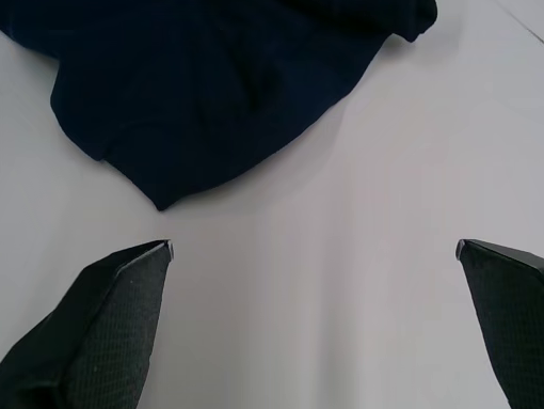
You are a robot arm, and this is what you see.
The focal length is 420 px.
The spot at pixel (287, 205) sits 215 millimetres from the camera.
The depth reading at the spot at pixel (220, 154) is 210 millimetres.
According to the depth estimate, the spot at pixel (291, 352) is 183 millimetres from the camera.
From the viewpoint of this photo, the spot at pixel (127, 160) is 205 millimetres away.
